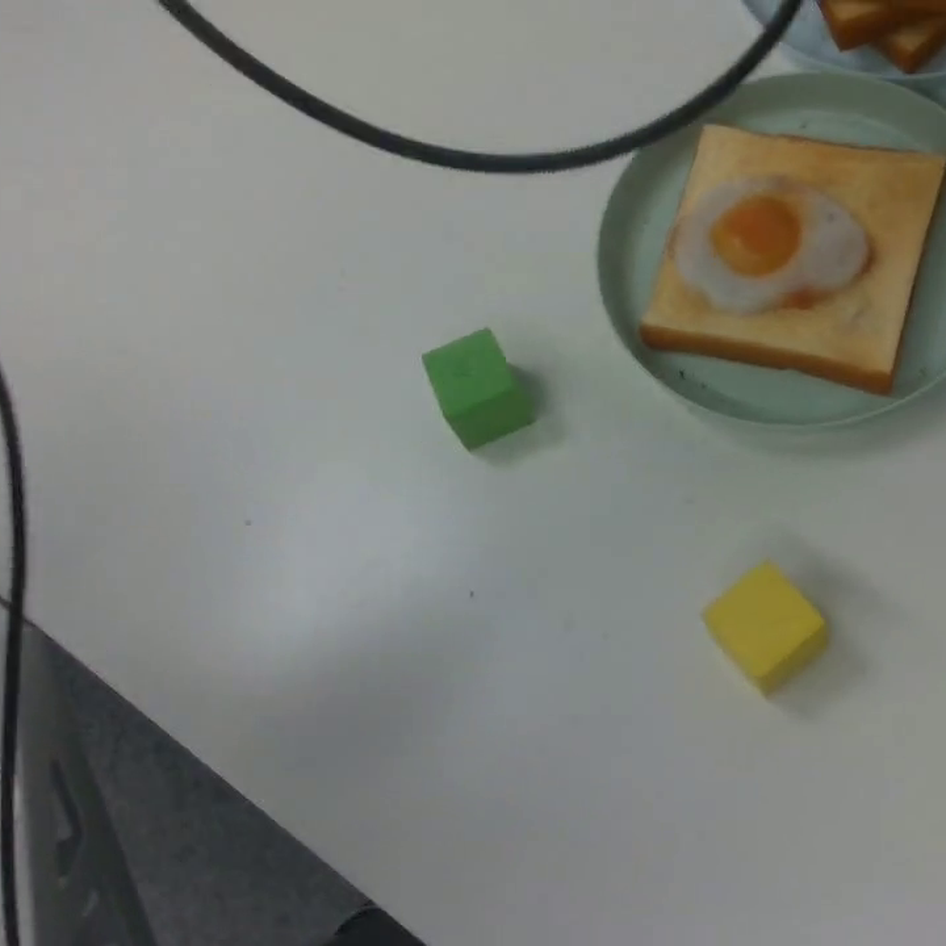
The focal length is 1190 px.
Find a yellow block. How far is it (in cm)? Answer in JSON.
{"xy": [767, 626], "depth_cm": 46.3}
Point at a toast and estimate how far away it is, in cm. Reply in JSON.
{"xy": [832, 339], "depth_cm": 51.9}
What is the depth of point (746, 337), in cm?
52.7
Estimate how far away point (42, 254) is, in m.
0.648
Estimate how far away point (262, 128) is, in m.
0.654
